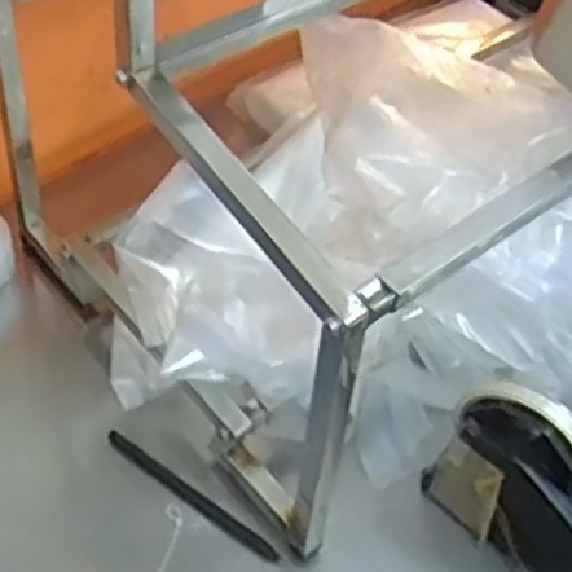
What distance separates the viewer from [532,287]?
57.2 centimetres

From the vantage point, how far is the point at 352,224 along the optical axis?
577mm

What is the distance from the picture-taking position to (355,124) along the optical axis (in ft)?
2.031

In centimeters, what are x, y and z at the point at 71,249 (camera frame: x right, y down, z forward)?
(-15.6, -2.8, 67.4)

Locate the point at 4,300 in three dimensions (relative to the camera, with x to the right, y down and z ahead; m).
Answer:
(-0.230, 0.011, 0.756)

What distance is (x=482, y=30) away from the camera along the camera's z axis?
974 millimetres

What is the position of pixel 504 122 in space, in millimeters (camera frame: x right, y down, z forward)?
(147, -112, 626)

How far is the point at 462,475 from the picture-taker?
59.1cm

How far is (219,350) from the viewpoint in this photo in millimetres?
563

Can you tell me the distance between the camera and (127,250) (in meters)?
0.695

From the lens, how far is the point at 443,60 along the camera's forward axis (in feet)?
2.141

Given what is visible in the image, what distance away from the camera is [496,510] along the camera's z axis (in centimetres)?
58.5
